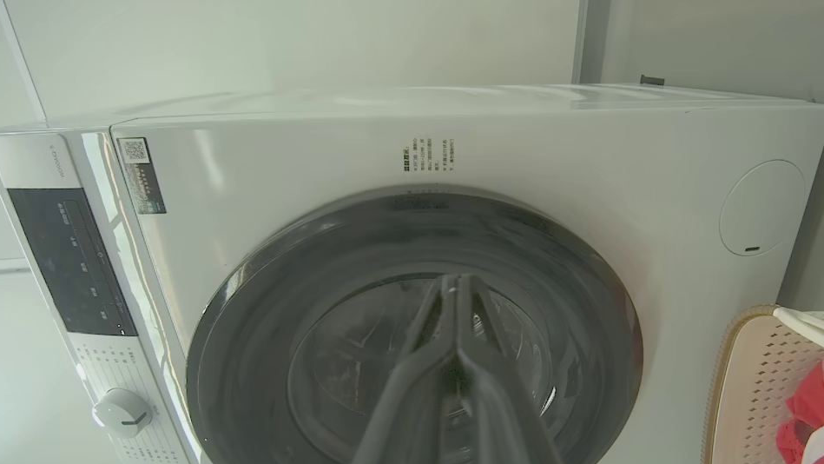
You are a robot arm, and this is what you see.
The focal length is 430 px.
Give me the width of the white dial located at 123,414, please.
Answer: Roughly 5.7 cm.
